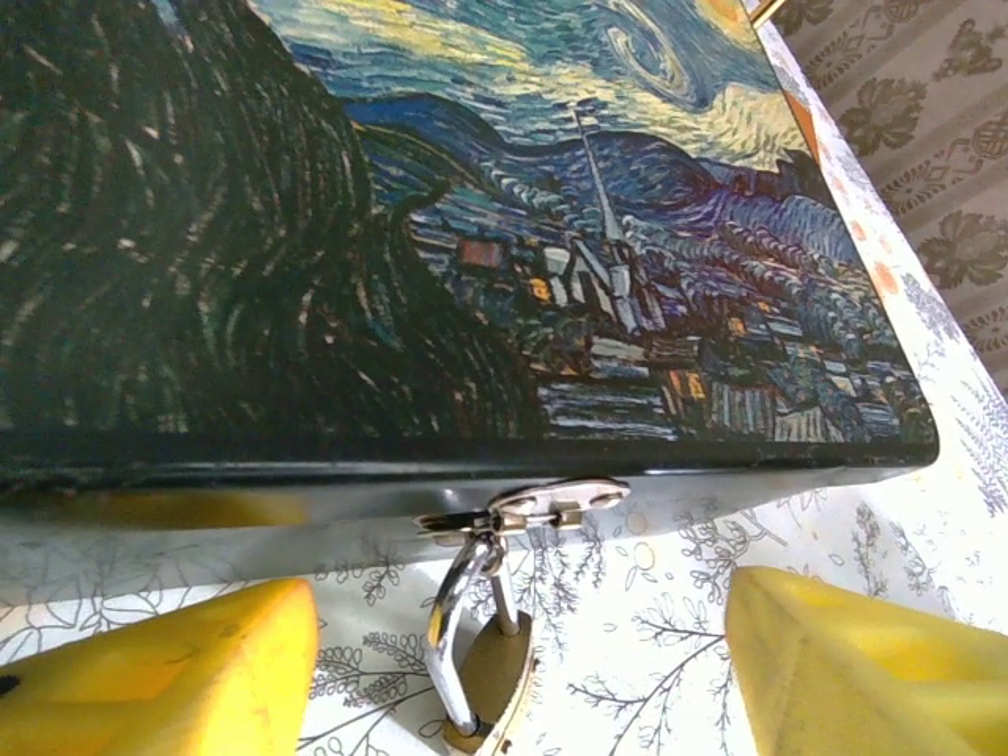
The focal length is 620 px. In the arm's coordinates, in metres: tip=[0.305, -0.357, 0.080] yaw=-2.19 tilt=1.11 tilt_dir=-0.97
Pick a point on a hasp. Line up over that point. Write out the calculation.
Hasp: pixel (528, 507)
Spot straight below the gripper: (366, 651)
Offset right in the image ~ -0.009 m (measured parallel to the ground, though from here the point appears right of the landing spot)
Offset up in the image ~ 0.009 m
Image right, in the arm's axes = (cos(yaw), sin(yaw)) = (cos(-2.19), sin(-2.19)) = (-0.580, -0.814)
Image up, in the arm's axes = (-sin(yaw), cos(yaw)) = (0.814, -0.580)
Move = offset right * image right + offset up * image up = -0.009 * (-0.580, -0.814) + 0.009 * (0.814, -0.580) = (0.013, 0.002) m
New position = tip + move = (0.305, -0.357) + (0.013, 0.002) = (0.318, -0.355) m
Length of the move = sqrt(0.013**2 + 0.002**2) = 0.013 m
Lined up already (within 0.02 m)? 0.013 < 0.02, so yes
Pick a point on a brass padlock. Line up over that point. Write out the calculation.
Brass padlock: pixel (485, 682)
Spot straight below the gripper: (366, 651)
Offset right in the image ~ 0.018 m
Offset up in the image ~ -0.008 m
Image right, in the arm's axes = (cos(yaw), sin(yaw)) = (cos(-2.19), sin(-2.19)) = (-0.580, -0.814)
Image up, in the arm's axes = (-sin(yaw), cos(yaw)) = (0.814, -0.580)
Move = offset right * image right + offset up * image up = 0.018 * (-0.580, -0.814) + (-0.008) * (0.814, -0.580) = (-0.017, -0.010) m
New position = tip + move = (0.305, -0.357) + (-0.017, -0.010) = (0.288, -0.367) m
Length of the move = sqrt((-0.017)**2 + (-0.010)**2) = 0.01972 m
Lined up already (within 0.02 m)? 0.01972 < 0.02, so yes
